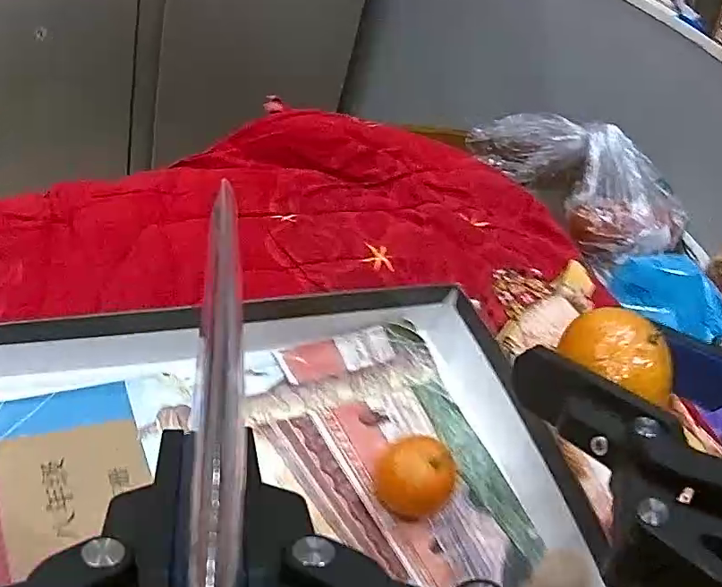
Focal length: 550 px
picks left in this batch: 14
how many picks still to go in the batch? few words 14 picks left
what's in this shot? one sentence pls Black gripper parts in front of a dark-rimmed tray with an orange on printed paper, with another orange, a red cloth and plastic bags around it.
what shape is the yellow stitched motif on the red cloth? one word Star
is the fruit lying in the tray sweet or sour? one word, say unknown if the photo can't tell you Unknown
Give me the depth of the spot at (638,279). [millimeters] 437
